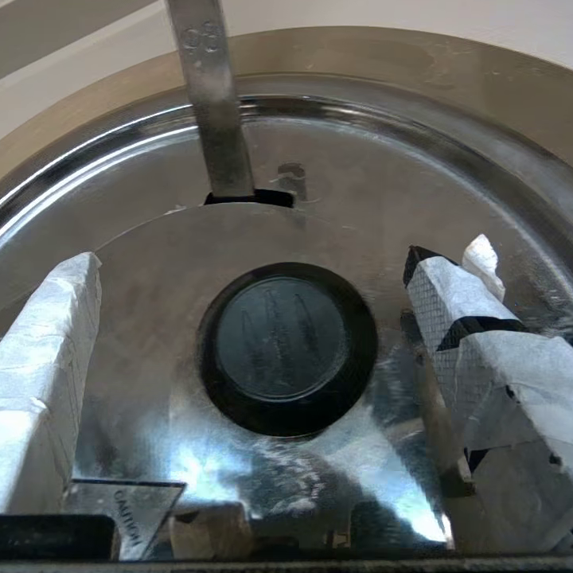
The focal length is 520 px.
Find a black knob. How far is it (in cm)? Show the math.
Position in the image: (288, 345)
Endpoints: (288, 263), (288, 437)
Apparent size = 437 − 263 = 174 px
True size ≈ 4.3 cm
Depth = focal length × true size / apparent size = 520 × 4.3 / 174 = 12.9 cm
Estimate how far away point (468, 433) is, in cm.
9.4
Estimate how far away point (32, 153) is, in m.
0.21
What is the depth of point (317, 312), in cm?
12.3
